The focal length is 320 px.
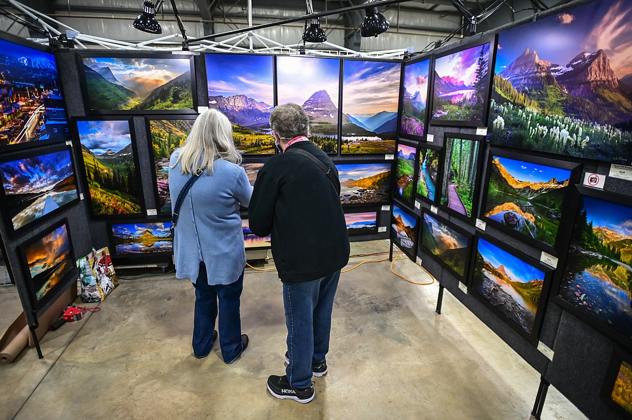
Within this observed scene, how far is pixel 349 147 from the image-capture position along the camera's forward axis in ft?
10.7

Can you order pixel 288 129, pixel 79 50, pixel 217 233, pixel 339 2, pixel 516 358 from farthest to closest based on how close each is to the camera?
pixel 339 2
pixel 79 50
pixel 516 358
pixel 217 233
pixel 288 129

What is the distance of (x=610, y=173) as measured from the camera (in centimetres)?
131

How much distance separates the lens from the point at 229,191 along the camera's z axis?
1.72m

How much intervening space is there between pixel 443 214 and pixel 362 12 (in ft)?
17.5

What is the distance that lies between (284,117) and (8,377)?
7.53ft

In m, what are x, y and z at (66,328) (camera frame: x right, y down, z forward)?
(-1.86, 0.88, 2.40)

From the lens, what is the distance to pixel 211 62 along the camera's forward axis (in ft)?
9.10

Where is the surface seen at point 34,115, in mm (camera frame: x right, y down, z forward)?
(-1961, -661, 2232)

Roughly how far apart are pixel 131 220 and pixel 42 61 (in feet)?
4.55

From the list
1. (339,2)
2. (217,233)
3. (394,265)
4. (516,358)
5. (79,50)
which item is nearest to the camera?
(217,233)

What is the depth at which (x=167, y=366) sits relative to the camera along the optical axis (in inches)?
80.7

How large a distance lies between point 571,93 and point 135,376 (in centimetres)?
275

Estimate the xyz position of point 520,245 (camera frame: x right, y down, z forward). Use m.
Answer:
(1.12, 0.20, 1.78)

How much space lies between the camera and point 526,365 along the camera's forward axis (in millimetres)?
2118

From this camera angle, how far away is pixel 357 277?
3.19 meters

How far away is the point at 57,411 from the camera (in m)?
1.73

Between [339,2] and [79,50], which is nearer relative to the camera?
[79,50]

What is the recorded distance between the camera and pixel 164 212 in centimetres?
301

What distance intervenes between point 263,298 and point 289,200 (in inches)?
65.4

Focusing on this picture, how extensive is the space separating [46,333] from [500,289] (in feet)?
10.2

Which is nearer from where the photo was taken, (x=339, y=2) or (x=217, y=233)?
(x=217, y=233)

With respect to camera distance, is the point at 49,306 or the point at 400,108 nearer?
the point at 49,306
